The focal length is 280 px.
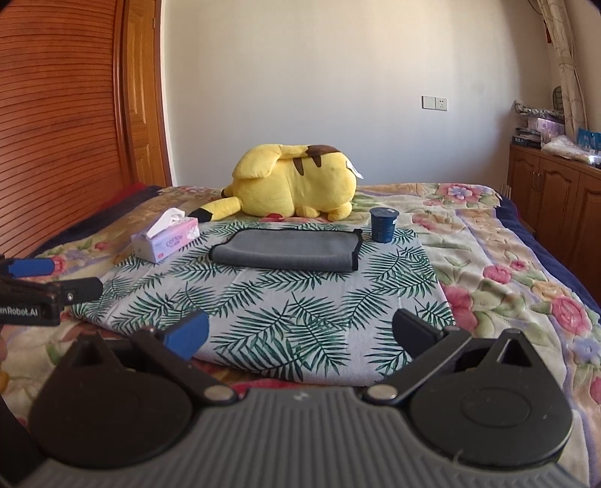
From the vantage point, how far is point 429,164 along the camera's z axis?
166.6 centimetres

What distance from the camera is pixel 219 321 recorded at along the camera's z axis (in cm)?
39.3

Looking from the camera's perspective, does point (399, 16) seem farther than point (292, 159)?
Yes

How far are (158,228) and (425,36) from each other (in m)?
1.873

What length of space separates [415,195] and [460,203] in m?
0.179

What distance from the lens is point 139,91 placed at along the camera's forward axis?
59.67 inches

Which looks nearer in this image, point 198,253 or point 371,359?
point 371,359

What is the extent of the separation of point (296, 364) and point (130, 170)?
1.104m

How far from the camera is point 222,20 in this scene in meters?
1.453

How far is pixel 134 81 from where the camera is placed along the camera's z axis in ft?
4.725

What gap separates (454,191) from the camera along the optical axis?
97.2 cm

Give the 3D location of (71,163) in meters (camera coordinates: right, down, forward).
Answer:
(-0.813, -0.296, 0.693)

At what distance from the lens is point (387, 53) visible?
55.15 inches

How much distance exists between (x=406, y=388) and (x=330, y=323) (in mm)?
336

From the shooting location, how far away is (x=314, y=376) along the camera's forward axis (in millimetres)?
296

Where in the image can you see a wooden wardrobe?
(68, 120)

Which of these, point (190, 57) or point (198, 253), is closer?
point (198, 253)

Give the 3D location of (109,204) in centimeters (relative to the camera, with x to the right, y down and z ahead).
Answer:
(-74.9, -16.7, 88.0)
